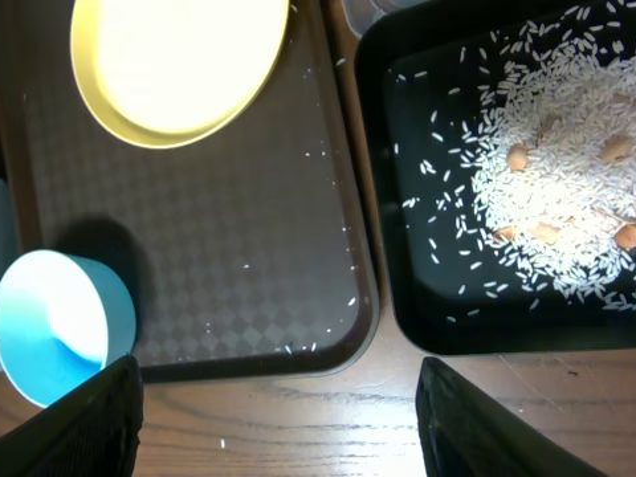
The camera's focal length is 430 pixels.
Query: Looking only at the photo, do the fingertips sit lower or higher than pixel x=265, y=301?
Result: Lower
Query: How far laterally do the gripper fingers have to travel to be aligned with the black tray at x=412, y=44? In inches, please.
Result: 3 inches right
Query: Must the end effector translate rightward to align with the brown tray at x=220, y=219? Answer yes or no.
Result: No
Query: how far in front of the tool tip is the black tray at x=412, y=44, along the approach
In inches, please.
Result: Approx. 8 inches
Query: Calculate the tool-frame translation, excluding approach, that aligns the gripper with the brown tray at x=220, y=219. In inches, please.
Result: 2 inches left, then 2 inches down
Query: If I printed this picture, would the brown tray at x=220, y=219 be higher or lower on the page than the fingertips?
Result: Higher
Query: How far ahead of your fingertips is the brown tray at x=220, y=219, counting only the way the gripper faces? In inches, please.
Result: Approx. 9 inches
